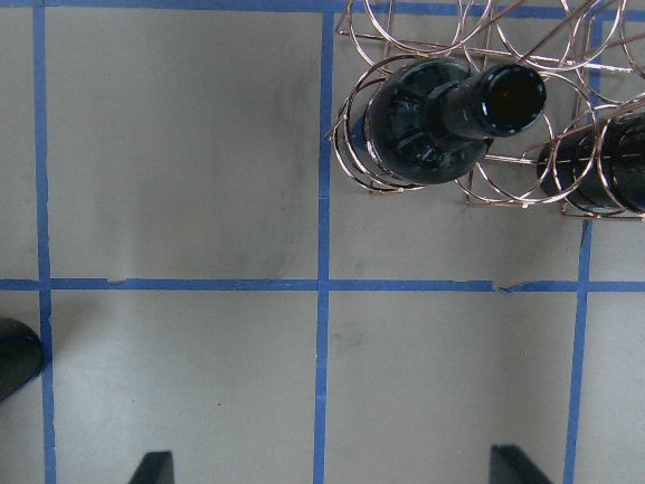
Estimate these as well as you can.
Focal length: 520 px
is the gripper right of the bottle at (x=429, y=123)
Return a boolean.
False

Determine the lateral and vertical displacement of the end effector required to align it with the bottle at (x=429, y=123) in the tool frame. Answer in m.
right: 0.059 / up: 0.123

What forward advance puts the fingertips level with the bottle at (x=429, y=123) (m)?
0.116

